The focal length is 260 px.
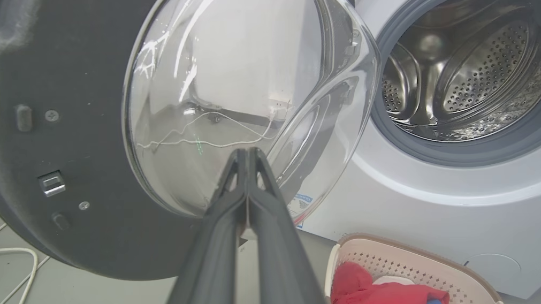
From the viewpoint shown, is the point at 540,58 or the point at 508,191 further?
the point at 540,58

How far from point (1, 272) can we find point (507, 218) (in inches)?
44.07

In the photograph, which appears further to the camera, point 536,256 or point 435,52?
point 435,52

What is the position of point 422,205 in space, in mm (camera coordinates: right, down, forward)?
(315, 111, 559)

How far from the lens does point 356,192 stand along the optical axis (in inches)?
23.66

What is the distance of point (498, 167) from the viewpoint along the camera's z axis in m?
0.491

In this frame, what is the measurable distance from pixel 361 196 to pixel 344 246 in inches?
4.58

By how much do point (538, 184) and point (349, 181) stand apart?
1.093ft

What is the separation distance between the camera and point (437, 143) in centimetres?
52.4

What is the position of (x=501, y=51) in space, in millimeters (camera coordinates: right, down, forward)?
(620, -271, 689)

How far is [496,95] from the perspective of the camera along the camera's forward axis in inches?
28.74

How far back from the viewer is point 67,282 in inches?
23.19

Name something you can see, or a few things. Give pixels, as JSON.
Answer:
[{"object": "washing machine door", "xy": [41, 86]}]

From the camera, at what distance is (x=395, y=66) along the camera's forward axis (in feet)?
2.593

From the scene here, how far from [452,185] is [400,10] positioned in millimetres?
353

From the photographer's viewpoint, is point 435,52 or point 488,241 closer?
point 488,241

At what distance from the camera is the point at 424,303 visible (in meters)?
0.473

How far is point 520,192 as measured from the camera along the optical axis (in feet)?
1.615
